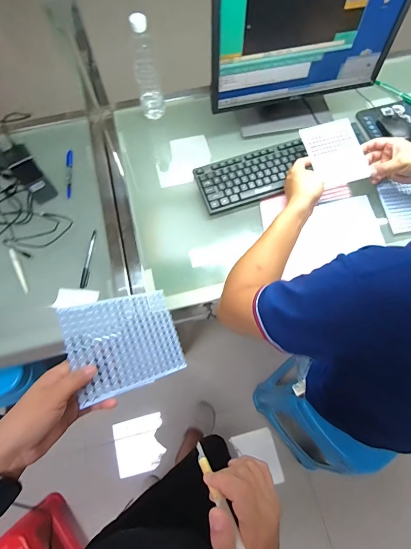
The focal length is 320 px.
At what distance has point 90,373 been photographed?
370 mm

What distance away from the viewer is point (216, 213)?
726 millimetres

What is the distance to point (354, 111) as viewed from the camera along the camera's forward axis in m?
0.84

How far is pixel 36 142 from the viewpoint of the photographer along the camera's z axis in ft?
2.55

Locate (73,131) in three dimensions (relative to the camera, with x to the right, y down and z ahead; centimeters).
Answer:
(-33.4, -36.3, 81.1)

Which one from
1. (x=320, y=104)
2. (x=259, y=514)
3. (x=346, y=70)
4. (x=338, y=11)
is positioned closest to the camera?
(x=259, y=514)

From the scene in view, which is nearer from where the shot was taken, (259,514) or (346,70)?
(259,514)

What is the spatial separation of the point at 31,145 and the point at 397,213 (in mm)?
875

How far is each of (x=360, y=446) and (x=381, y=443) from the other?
0.671 feet

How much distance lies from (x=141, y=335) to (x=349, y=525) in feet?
6.43

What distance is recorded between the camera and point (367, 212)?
2.430 feet

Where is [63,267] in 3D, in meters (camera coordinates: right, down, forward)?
(-0.316, -0.015, 0.715)

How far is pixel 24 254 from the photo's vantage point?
2.218 ft

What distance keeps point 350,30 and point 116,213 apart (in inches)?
24.32

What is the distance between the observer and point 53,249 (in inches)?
27.10

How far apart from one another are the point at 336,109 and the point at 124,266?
684 millimetres

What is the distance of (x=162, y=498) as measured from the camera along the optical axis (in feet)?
2.60

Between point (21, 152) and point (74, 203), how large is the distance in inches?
5.79

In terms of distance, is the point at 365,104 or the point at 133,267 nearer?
the point at 133,267

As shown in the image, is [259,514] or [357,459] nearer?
[259,514]

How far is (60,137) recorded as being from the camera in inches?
31.45

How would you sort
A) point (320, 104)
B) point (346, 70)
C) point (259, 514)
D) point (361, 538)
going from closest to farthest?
point (259, 514) < point (346, 70) < point (320, 104) < point (361, 538)

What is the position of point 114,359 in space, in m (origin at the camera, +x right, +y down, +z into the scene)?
(-0.113, 0.106, 0.399)
